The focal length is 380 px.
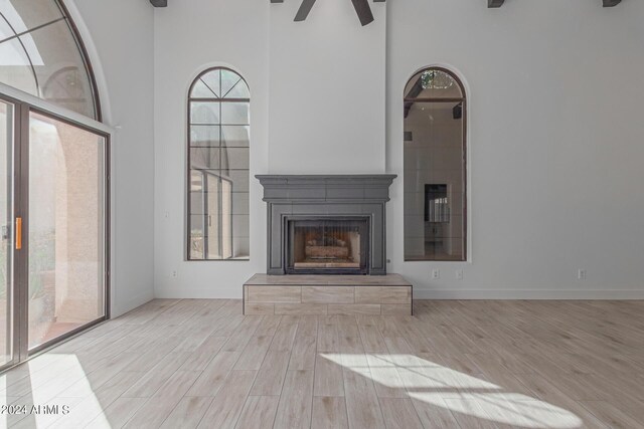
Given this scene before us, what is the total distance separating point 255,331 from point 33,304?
5.93 feet

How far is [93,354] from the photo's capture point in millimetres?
2994

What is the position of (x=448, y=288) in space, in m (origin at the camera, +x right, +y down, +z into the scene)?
(1.63, 0.96, 4.86)

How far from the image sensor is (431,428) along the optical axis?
1951mm

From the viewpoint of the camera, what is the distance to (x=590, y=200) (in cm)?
484

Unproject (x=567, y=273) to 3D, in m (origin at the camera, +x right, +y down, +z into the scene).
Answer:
(3.15, 0.76, 4.85)

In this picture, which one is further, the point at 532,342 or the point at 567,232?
the point at 567,232

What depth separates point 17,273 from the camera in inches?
110

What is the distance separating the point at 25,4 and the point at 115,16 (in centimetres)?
119

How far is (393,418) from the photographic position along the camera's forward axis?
80.7 inches

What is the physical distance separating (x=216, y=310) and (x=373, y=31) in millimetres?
3916

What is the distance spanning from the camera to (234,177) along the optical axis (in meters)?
5.02

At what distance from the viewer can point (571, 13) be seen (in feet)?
15.9

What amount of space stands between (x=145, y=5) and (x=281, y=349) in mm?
4478

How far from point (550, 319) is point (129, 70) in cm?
542

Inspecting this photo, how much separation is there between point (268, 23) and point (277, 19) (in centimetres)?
14

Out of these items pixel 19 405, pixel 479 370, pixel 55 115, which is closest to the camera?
pixel 19 405

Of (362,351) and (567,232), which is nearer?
(362,351)

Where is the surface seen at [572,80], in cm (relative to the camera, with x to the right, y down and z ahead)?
(322, -172, 486)

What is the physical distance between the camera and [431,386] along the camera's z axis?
96.0 inches

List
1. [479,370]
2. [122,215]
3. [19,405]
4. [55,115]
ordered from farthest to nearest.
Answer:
[122,215], [55,115], [479,370], [19,405]

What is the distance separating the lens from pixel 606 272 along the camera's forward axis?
4.84 metres

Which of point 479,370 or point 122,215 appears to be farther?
point 122,215
